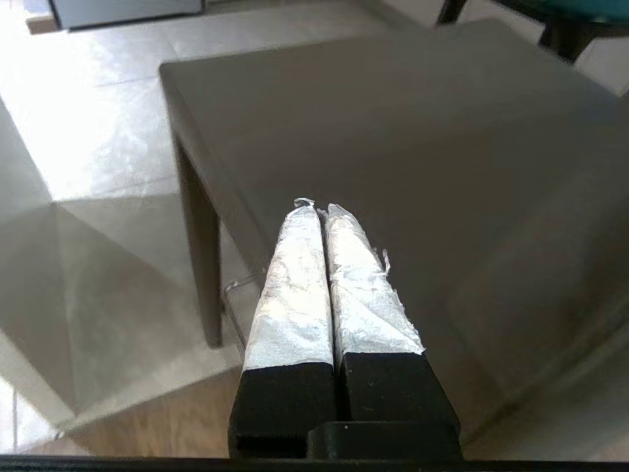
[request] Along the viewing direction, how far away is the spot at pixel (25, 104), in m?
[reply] 1.355m
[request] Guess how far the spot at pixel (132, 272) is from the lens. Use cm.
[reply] 94.3cm
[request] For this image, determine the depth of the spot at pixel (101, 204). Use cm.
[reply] 106.9cm
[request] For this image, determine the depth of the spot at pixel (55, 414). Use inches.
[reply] 26.2in
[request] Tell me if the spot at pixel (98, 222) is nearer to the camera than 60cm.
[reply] no
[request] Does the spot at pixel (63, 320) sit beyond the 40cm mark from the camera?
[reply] yes
